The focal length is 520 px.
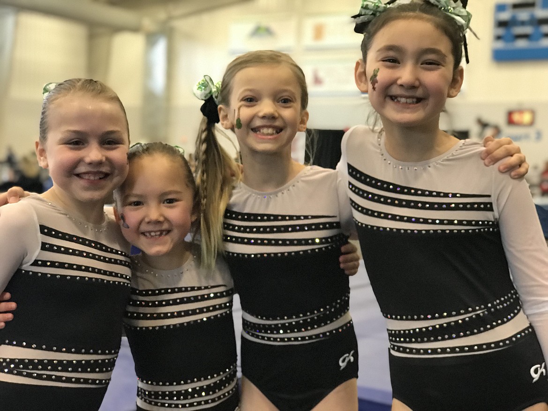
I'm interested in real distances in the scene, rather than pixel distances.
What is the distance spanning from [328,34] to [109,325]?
6393 millimetres

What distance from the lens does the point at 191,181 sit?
1.62 meters

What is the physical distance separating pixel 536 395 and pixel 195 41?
26.5 ft

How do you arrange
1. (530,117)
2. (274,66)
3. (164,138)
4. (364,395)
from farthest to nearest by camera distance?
(164,138), (530,117), (364,395), (274,66)

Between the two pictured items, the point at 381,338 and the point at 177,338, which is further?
the point at 381,338

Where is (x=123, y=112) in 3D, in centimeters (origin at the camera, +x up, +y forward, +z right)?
(27, 151, -43)

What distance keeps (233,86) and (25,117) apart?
8.11m

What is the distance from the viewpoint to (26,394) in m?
1.32

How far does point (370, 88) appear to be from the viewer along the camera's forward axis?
1389 millimetres

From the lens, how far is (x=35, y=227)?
136cm

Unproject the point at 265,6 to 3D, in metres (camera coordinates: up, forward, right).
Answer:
(2.91, 7.63, -0.13)

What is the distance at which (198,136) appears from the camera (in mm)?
1806

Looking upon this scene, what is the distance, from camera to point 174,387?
1526 millimetres

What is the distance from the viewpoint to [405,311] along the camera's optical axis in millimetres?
1365

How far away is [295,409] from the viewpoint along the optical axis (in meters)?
1.56

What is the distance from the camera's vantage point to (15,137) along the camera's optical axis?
336 inches

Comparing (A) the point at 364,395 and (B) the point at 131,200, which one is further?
(A) the point at 364,395

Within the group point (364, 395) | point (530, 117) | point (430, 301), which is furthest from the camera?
point (530, 117)

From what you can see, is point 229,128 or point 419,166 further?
point 229,128

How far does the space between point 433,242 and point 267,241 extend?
1.63ft

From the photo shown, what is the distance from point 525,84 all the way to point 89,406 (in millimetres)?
6015

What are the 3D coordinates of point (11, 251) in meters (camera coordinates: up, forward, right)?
(-0.12, 1.31, -0.66)

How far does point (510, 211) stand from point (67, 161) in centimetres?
114
